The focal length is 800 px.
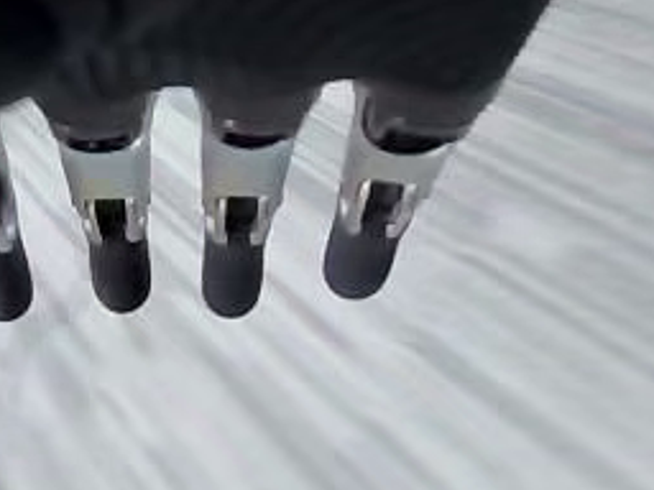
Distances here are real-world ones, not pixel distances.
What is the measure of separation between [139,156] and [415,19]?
0.062 m

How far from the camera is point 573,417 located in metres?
0.704

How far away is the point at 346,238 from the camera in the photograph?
176 mm

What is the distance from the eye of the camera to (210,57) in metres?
0.101

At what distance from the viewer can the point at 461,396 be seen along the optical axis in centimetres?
76.1

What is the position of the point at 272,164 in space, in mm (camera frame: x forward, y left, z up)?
(158, 11, 15)

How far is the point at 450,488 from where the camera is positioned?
2.403 ft

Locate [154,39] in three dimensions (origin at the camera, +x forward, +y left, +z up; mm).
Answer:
(89, 19, 22)

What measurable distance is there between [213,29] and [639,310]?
681mm

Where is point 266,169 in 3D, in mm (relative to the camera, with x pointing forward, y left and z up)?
(158, 12, 14)

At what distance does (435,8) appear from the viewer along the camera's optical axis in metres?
0.107

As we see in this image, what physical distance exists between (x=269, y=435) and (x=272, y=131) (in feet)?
2.389

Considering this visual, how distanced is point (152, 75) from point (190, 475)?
81.1 cm

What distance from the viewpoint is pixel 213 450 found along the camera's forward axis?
0.855 metres

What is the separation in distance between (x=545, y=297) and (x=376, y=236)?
615 mm

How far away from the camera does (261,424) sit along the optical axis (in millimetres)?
845

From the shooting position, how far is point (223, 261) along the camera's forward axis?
0.630 ft
